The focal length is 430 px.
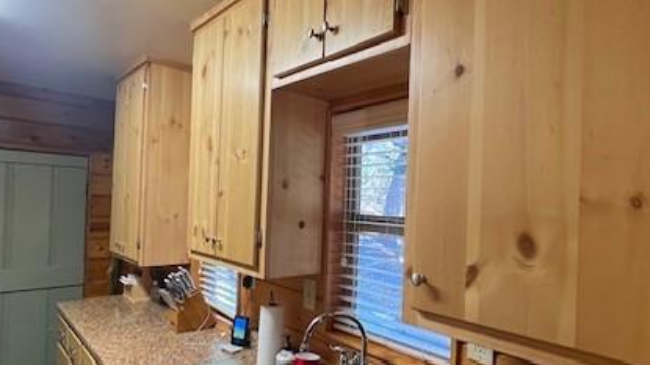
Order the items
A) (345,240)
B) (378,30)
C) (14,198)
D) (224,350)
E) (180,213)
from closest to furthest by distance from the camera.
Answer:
1. (378,30)
2. (345,240)
3. (224,350)
4. (180,213)
5. (14,198)

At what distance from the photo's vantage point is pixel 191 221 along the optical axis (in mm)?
1883

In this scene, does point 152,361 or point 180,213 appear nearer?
point 152,361

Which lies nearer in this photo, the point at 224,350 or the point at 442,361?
the point at 442,361

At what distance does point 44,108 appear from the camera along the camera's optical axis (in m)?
3.53

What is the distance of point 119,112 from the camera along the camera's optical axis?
2.96 meters

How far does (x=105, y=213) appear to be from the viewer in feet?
12.3

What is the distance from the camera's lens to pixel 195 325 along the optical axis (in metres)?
2.27

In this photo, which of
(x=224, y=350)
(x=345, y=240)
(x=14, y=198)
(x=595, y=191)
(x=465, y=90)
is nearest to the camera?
(x=595, y=191)

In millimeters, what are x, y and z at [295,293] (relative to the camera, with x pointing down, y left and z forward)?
(472, 119, 1825)

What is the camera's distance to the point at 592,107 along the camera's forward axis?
636 millimetres

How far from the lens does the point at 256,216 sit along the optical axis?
1.48m

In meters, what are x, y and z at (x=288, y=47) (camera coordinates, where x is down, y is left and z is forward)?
(-0.42, 0.11, 1.38)

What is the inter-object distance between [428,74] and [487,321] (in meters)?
0.51

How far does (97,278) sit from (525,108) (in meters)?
3.82

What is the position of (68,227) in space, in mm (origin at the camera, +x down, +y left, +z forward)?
(370, 2024, 3621)

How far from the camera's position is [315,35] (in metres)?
1.26

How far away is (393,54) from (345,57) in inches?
6.6

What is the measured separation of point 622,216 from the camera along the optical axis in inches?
23.5

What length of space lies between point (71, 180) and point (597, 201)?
3856mm

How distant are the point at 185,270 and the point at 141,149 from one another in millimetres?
738

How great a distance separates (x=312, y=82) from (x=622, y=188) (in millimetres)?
976

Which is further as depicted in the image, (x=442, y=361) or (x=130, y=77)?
(x=130, y=77)
